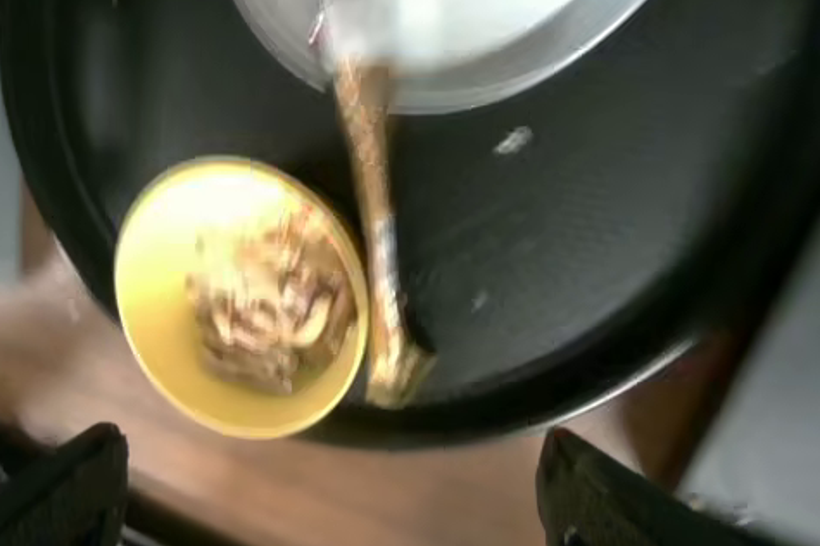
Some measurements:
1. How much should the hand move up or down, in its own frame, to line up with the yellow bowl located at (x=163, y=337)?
7.8 centimetres down
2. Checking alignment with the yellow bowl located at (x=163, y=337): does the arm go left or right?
left
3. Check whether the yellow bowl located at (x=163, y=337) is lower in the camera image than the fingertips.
no
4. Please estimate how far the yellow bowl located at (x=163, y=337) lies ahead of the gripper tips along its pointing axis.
15.2 centimetres
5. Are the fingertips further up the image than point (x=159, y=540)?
yes
